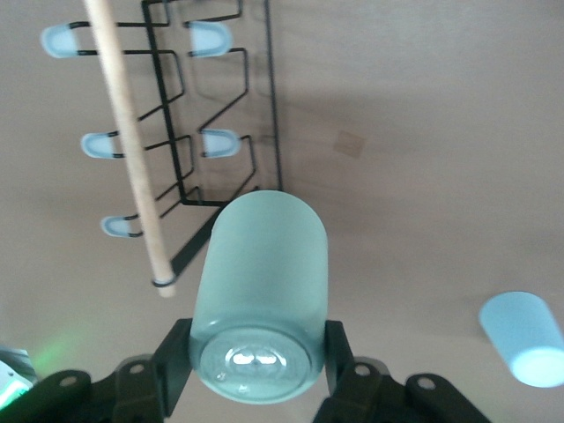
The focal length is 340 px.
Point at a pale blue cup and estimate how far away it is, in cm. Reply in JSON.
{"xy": [257, 332], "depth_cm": 12.2}
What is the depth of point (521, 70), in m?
0.31
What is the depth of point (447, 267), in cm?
41.3
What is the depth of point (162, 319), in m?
0.55
